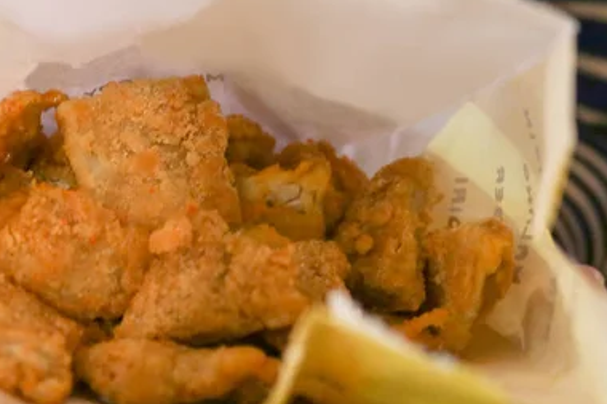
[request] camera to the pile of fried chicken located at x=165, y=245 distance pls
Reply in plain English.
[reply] By my estimate, the pile of fried chicken located at x=165, y=245 is 26.0 cm from the camera.
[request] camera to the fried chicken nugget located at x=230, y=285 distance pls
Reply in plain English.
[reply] By my estimate, the fried chicken nugget located at x=230, y=285 is 25.3 cm from the camera.
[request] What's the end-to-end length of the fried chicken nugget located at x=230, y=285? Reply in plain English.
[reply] The overall length of the fried chicken nugget located at x=230, y=285 works out to 4.3 cm.
